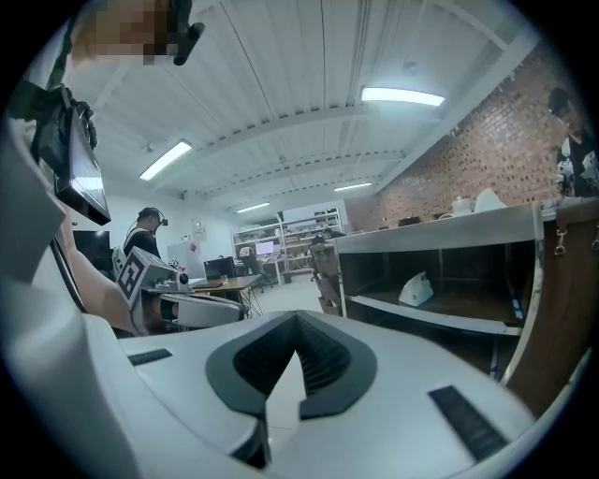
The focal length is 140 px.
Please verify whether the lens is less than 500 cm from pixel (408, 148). yes
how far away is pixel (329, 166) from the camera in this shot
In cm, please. About 302.3 cm.
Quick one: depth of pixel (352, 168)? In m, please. About 3.296 m.
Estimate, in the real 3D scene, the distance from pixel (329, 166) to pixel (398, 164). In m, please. ~1.881 m
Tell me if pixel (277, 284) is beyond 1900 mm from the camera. yes
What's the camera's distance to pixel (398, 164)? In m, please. Looks like 2.978 m.
